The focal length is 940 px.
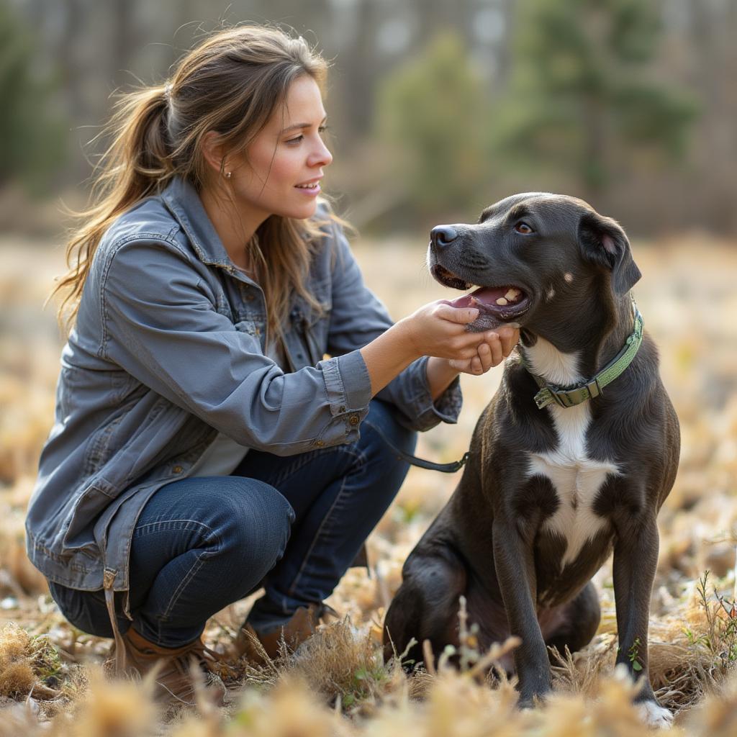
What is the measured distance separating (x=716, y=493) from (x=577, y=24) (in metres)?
20.8

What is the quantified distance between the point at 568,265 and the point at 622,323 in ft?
0.78

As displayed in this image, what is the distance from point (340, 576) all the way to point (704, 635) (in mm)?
1274

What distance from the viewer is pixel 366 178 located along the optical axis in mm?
29516

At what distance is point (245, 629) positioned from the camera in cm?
324

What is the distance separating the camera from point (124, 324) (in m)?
2.89

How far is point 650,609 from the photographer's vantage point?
12.1 feet

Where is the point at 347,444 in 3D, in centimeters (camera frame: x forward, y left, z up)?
(326, 7, -26)

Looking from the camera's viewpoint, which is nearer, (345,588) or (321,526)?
(321,526)

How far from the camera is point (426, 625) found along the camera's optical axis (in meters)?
3.03

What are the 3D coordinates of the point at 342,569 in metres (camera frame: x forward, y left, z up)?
(3.46, 0.10, -0.74)

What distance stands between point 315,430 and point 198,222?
841 mm

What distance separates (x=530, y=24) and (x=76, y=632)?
23248mm

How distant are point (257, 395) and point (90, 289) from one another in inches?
26.8

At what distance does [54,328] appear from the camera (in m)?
8.92

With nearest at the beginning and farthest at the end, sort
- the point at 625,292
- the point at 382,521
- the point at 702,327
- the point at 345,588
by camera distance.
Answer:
the point at 625,292, the point at 345,588, the point at 382,521, the point at 702,327

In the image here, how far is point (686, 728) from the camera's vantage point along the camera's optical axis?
2477mm

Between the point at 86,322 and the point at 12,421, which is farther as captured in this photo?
the point at 12,421

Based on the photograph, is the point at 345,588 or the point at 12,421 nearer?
the point at 345,588

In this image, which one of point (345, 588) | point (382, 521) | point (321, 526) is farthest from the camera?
point (382, 521)

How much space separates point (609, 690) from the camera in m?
1.95

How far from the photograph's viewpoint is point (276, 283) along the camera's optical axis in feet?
11.1

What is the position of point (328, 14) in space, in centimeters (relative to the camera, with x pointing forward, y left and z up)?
(3447, 146, 1295)
